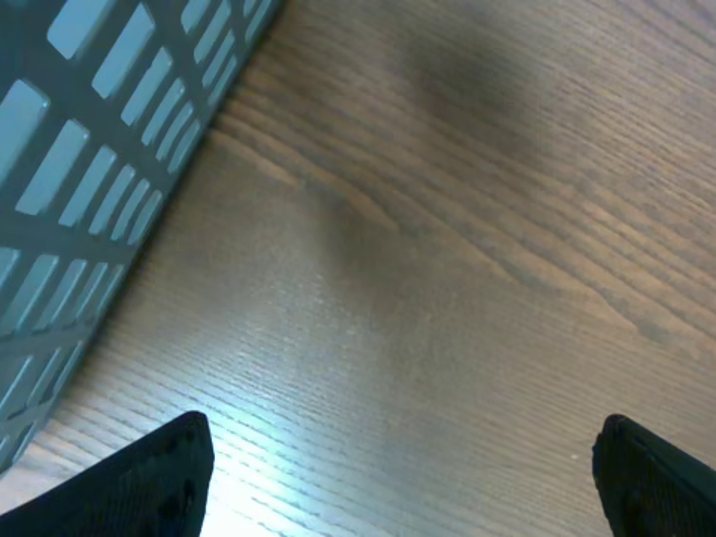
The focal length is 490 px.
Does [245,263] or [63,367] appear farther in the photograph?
[245,263]

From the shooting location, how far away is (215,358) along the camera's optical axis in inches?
10.61

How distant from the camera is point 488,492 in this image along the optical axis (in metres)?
0.272

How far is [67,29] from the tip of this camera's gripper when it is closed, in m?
0.113

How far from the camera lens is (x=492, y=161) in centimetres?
29.1

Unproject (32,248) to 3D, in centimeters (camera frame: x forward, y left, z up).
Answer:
(14.1, 9.0, 0.6)

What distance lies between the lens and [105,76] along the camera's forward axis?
13.4cm

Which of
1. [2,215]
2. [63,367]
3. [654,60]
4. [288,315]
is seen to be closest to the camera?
[2,215]

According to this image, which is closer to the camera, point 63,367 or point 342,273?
point 63,367

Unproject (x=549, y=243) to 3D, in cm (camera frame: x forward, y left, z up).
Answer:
(28.9, -11.8, 1.5)

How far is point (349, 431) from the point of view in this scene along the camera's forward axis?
0.888 ft

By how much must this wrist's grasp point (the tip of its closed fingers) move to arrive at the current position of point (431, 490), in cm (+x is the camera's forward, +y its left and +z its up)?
(17.6, -3.5, -9.2)

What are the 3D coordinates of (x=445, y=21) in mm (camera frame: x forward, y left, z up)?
(298, -55, 154)

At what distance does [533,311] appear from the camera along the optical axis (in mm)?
284

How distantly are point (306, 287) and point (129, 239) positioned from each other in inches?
3.73

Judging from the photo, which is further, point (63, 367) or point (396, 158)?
point (396, 158)

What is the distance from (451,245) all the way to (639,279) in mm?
124

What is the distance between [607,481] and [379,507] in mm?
207

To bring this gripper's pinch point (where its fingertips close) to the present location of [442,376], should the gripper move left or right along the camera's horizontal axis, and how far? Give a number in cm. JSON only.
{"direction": "right", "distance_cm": 4.2}

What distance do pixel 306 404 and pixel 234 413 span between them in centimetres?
3.8

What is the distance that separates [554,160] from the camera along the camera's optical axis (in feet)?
0.965

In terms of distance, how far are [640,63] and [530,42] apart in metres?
0.078

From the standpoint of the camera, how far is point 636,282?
11.44 inches

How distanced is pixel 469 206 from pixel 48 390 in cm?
23.0

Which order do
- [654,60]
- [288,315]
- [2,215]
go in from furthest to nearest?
[654,60]
[288,315]
[2,215]

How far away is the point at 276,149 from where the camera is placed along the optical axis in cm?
28.2

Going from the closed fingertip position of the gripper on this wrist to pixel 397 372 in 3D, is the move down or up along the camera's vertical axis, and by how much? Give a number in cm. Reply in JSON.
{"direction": "down", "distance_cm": 2.5}
